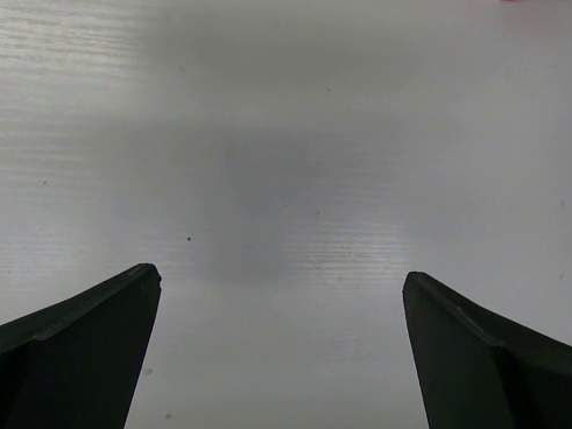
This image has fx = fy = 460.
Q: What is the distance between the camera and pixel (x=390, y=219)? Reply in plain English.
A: The camera is 11.4 inches from pixel (x=390, y=219).
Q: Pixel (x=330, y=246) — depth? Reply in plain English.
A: I'd say 11.2 inches.
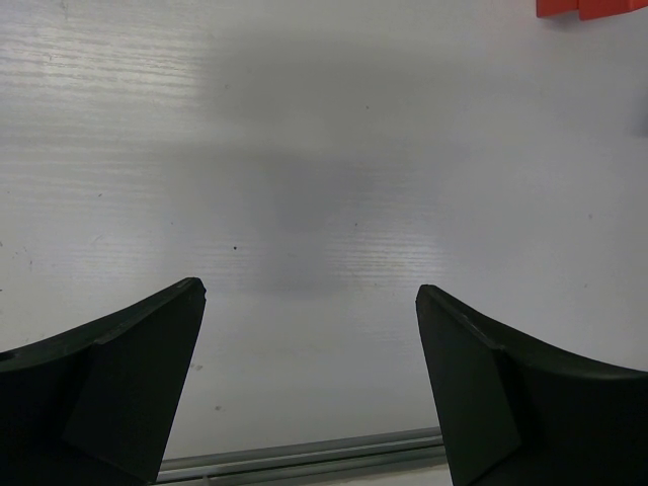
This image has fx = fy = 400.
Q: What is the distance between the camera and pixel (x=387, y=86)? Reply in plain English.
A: The camera is 8.9 inches from pixel (x=387, y=86).
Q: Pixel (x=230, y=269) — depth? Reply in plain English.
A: I'd say 9.7 inches.
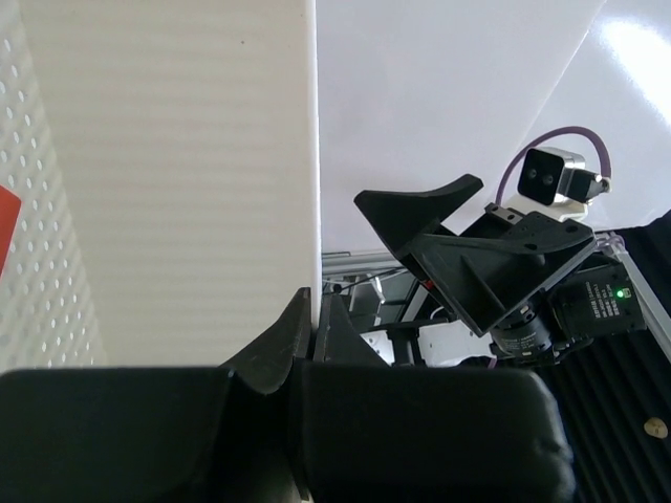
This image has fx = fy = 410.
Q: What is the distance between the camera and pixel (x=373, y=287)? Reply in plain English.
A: The camera is 35.8 inches from pixel (x=373, y=287).
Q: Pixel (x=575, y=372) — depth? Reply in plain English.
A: I'd say 102.2 inches.
